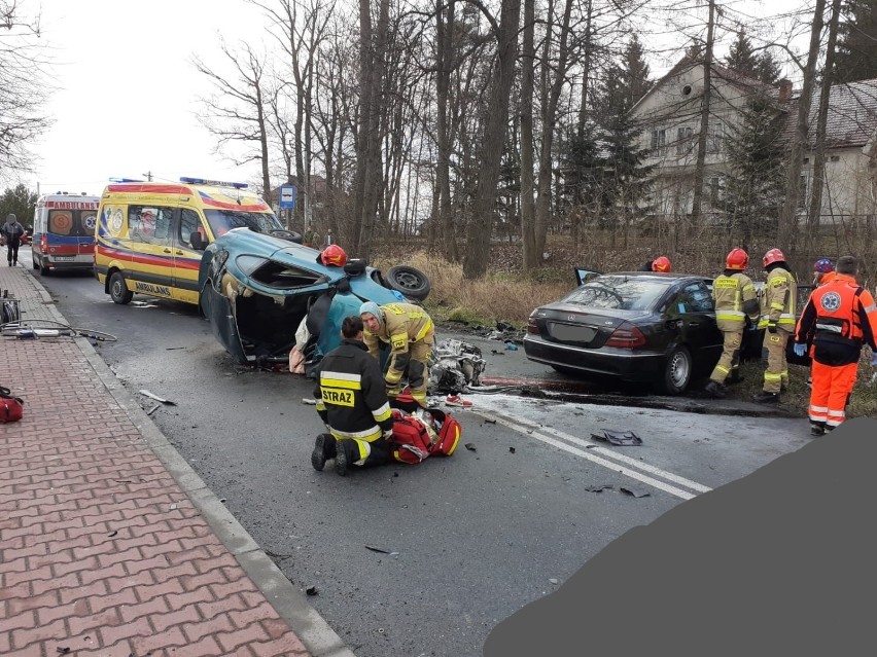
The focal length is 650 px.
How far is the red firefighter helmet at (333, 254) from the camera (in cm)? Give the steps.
Opposite edges: (319, 256), (347, 256)
Real size ≈ 34.3 cm
Size in the image = 347 − 319 = 28 px
Depth = focal length × real size / size in the image = 650 × 34.3 / 28 = 796.2 cm
